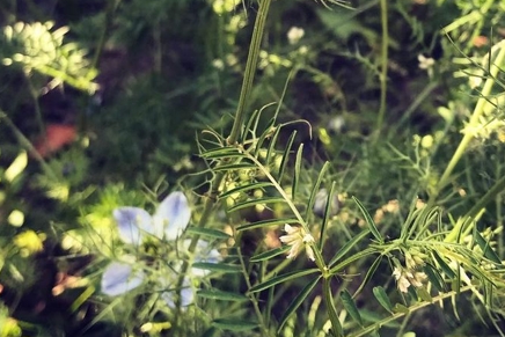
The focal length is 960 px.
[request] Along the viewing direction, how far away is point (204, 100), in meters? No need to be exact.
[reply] Close to 0.45 m.
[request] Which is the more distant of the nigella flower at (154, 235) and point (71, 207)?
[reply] Point (71, 207) is further away.
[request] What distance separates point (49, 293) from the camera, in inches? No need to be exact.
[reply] Maybe 16 in.
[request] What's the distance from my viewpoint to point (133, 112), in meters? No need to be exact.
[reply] 0.45 m, roughly.
